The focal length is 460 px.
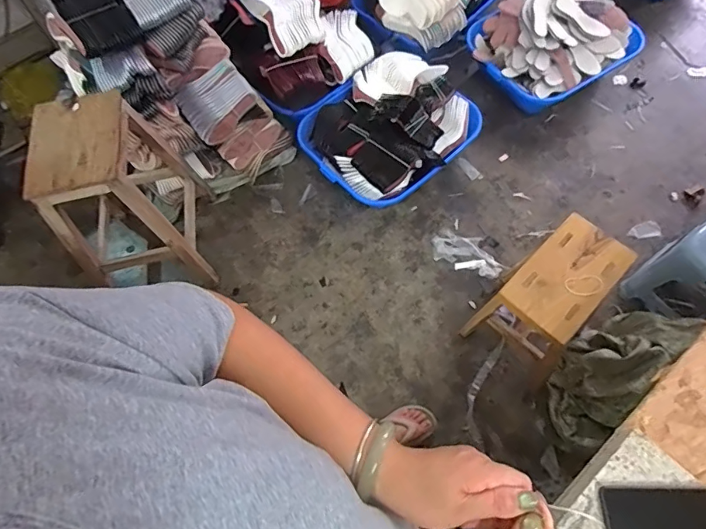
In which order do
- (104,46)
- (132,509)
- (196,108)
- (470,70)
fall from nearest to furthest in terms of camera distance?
(132,509) < (104,46) < (196,108) < (470,70)

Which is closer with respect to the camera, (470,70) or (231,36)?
(231,36)

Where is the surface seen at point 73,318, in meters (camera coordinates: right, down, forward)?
(-0.141, 0.027, 0.232)

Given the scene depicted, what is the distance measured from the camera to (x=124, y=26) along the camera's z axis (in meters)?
1.39

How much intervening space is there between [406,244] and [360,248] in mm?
173

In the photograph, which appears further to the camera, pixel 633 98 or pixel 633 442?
pixel 633 98

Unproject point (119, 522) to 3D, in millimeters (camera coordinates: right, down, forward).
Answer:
(-94, 104, 185)

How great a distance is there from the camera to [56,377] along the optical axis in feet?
0.65

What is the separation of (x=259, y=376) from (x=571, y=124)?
196.5cm

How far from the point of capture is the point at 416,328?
5.111 ft

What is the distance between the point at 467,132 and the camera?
1660 millimetres

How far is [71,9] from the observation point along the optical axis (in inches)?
53.29

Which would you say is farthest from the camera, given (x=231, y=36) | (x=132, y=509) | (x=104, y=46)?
(x=231, y=36)

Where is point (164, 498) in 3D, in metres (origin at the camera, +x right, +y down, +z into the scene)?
(-0.083, 0.102, 0.201)

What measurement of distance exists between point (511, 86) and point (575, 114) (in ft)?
1.11

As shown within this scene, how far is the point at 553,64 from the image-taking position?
1.81m

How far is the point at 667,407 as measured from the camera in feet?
2.47

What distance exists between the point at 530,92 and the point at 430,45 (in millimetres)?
440

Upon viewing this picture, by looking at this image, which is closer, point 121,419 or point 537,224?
point 121,419

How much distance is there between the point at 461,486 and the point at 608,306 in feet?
4.72

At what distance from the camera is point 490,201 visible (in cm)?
176.3

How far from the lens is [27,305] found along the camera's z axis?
0.22 meters

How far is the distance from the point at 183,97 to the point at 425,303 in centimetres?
109.0
